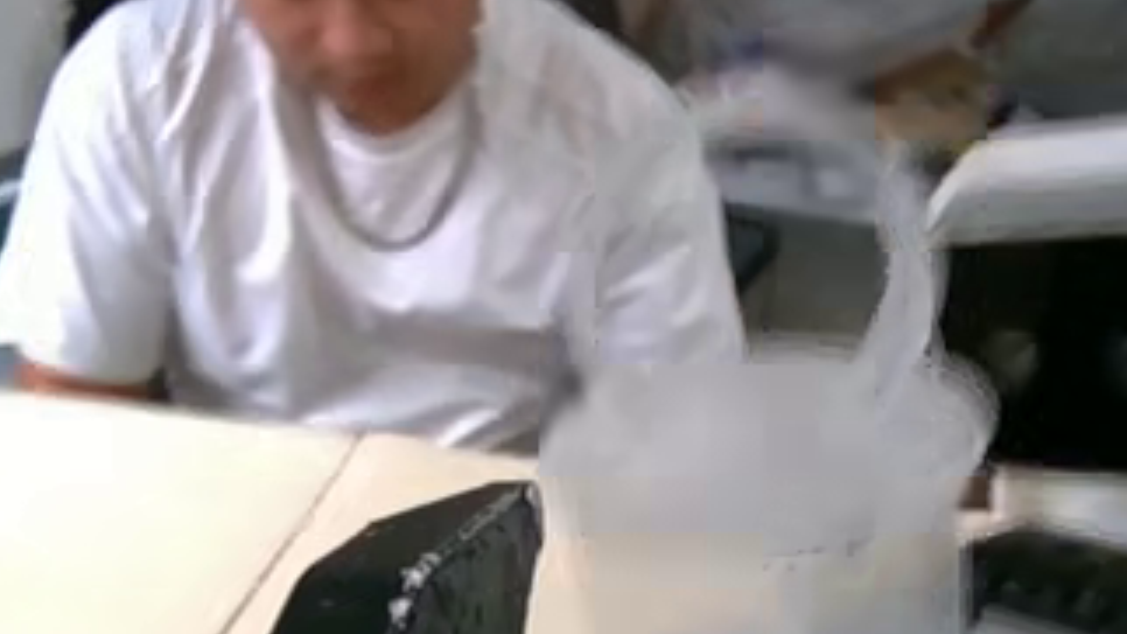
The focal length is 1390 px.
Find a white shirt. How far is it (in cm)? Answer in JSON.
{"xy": [208, 236], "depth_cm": 97.2}
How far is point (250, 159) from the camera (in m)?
0.949
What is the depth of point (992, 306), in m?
0.189
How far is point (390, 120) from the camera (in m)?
0.942
